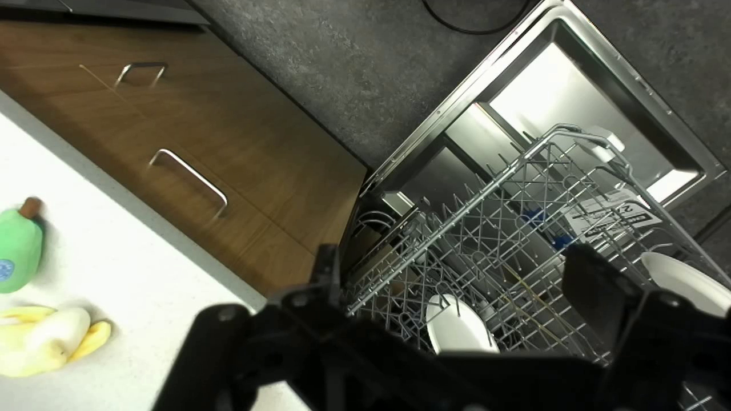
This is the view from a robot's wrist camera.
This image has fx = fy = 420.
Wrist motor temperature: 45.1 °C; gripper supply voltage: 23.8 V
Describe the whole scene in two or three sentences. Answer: A tilted view from above shows an open dishwasher with a wire rack holding white dishes, next to wooden cabinet drawers with metal handles. On the left, a pale countertop holds a green plush toy and a yellow and white one. Black gripper parts cover much of the bottom of the view.
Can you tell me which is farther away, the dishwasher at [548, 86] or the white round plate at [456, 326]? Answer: the dishwasher
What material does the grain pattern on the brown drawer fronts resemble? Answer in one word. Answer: Wood
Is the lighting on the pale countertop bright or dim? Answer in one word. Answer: Bright
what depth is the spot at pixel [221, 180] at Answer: 617mm
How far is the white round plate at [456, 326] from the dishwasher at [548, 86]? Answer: 620mm
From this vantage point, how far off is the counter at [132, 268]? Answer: 447mm
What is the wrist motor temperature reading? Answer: The wrist motor temperature is 45.1 °C.
